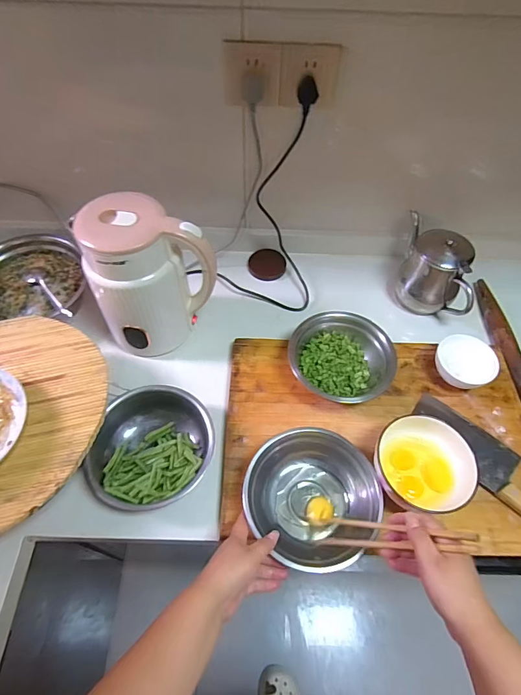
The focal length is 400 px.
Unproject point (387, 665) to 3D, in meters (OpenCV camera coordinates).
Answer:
(0.360, 0.904, 1.149)

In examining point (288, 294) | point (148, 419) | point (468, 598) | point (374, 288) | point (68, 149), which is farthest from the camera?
point (68, 149)

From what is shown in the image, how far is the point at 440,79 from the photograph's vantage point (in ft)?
2.990

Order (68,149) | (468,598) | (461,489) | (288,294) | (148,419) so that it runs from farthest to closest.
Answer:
(68,149)
(288,294)
(148,419)
(461,489)
(468,598)

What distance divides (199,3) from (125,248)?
2.360 ft

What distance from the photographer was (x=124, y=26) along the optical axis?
2.978 feet

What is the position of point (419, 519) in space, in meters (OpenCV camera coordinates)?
(0.174, 0.188, 0.441)

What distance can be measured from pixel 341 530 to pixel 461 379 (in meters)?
0.313

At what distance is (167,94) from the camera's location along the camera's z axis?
41.88 inches

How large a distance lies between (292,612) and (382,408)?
2.830 feet

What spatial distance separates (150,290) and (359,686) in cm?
123.1

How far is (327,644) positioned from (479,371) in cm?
97.5

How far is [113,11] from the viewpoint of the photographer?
87.9 centimetres

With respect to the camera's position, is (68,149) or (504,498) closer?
(504,498)

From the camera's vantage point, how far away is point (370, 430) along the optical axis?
65.6 cm

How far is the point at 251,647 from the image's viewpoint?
1.174 metres

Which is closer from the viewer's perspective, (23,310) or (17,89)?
(23,310)

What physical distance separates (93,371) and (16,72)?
730 millimetres

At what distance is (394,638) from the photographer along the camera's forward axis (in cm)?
117.3

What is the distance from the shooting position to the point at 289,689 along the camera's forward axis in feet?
3.431

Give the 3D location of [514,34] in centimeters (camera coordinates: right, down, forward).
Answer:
(50.0, -61.6, 79.5)

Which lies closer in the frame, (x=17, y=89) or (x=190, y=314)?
(x=190, y=314)

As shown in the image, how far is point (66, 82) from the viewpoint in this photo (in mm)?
943
